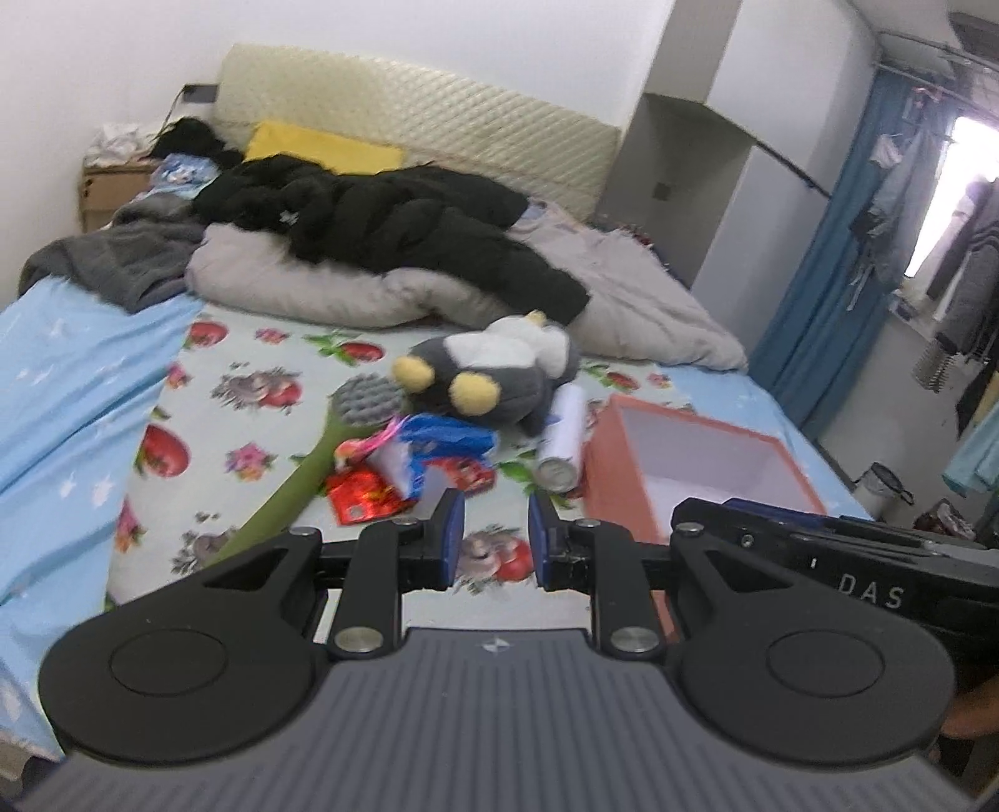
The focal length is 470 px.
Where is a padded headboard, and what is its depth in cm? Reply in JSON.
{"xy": [425, 119], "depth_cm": 172.3}
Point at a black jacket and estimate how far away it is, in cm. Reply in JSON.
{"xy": [400, 219], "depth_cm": 80.6}
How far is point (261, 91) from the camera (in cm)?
142.5
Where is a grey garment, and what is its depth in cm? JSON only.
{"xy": [119, 257], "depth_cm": 64.0}
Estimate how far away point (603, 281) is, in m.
1.123
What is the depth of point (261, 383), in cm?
56.8
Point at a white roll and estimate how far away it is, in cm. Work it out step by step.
Location: (562, 438)
Opposite edges: (541, 434), (584, 441)
Apparent size = √((584 − 541)² + (441 − 434)²) = 44 px
True size ≈ 5.9 cm
Distance from the camera = focal length × true size ÷ apparent size = 470 × 5.9 ÷ 44 = 63.0 cm
